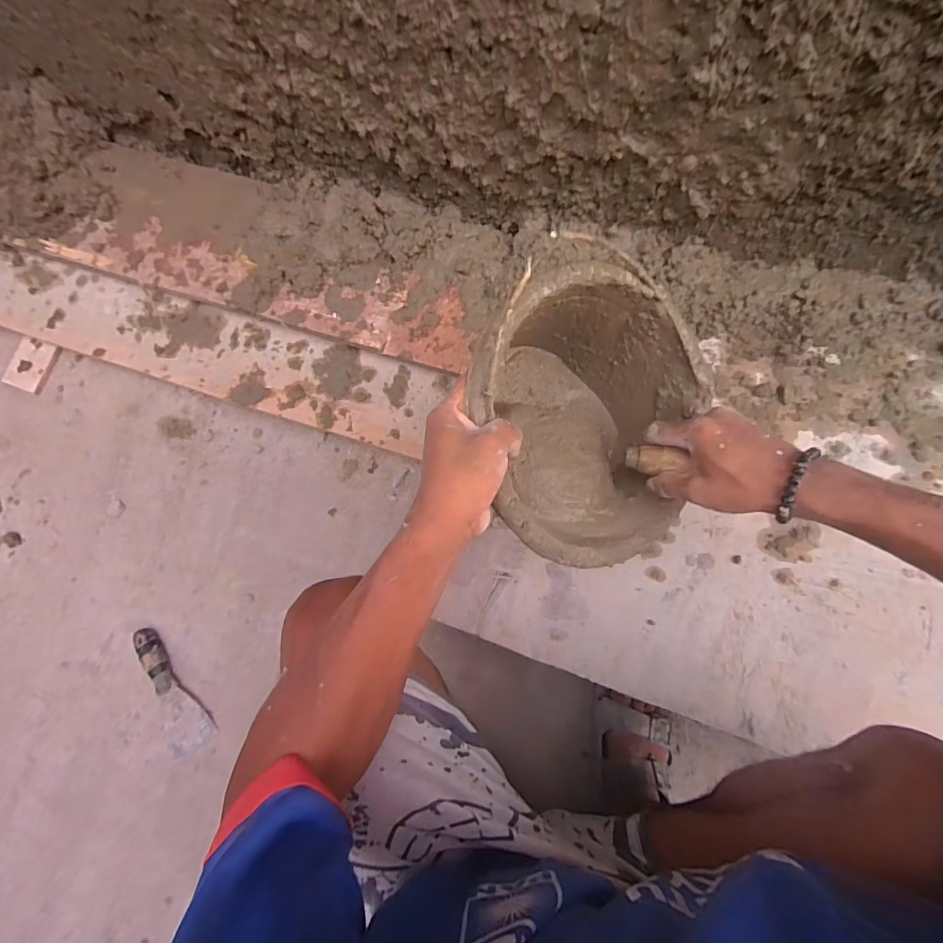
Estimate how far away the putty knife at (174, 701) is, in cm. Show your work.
Edges: (139, 629), (198, 749)
Physical size across the line of sight ≈ 20.3 cm
Apparent size = √((198 - 139)² + (749 - 629)²) = 134 px
Focal length ≈ 450 px
Depth = focal length · physical size / apparent size = 450 · 20.3 / 134 = 68.2 cm
